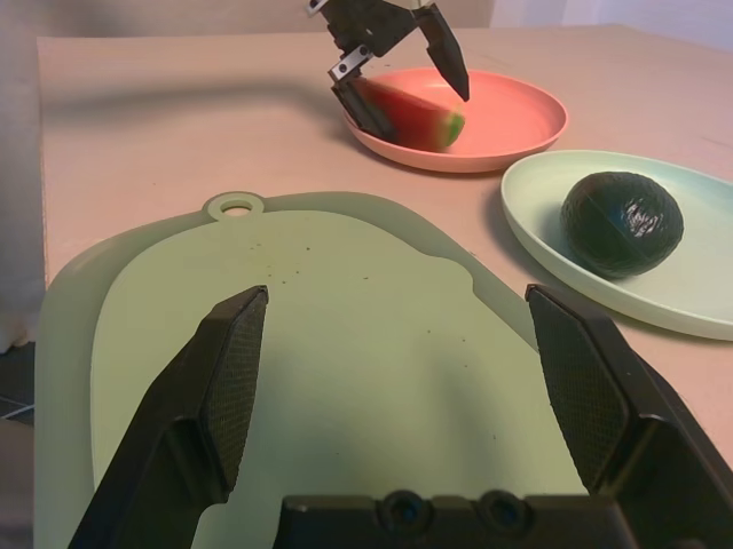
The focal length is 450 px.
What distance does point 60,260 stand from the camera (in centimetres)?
23.4

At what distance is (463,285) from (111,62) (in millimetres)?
475

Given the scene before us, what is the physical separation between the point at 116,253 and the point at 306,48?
17.66 inches

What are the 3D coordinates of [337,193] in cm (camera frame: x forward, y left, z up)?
(29.5, 1.5, 5.2)

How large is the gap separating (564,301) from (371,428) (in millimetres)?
89

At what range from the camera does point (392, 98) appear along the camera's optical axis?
1.169ft

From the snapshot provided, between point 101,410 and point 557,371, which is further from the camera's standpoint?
point 101,410

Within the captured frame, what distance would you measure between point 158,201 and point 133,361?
13.2 centimetres

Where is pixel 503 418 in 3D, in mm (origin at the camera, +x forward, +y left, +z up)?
(174, -55, -56)

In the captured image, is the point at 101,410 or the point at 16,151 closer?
the point at 101,410

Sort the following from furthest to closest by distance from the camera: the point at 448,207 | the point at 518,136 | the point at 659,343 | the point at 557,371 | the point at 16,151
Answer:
the point at 16,151 > the point at 518,136 > the point at 448,207 > the point at 659,343 > the point at 557,371

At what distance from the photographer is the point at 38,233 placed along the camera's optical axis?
0.997 metres

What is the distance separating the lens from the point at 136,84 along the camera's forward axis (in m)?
0.443

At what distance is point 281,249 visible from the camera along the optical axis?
245 millimetres

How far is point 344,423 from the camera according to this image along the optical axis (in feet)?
0.550

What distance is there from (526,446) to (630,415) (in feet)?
0.317

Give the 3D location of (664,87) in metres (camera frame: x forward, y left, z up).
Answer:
(0.531, -0.362, 0.223)

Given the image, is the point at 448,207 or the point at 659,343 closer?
the point at 659,343

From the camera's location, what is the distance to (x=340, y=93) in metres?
0.347

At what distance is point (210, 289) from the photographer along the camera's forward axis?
218mm

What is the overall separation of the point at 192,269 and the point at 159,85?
30.7 cm

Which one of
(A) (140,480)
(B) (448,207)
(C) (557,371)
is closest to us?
(A) (140,480)

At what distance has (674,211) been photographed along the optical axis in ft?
0.720
